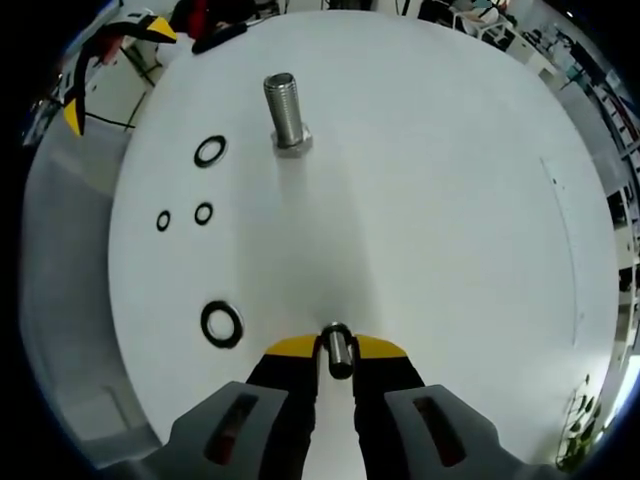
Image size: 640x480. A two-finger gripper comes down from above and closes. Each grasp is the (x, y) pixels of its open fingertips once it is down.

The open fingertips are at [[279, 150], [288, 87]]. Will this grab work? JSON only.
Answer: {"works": true}

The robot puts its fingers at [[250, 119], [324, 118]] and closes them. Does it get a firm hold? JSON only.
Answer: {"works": true}

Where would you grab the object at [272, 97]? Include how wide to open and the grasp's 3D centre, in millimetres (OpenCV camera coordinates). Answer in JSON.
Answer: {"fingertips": [[245, 118], [331, 110]], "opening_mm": 60, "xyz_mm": [-27, -89, 121]}

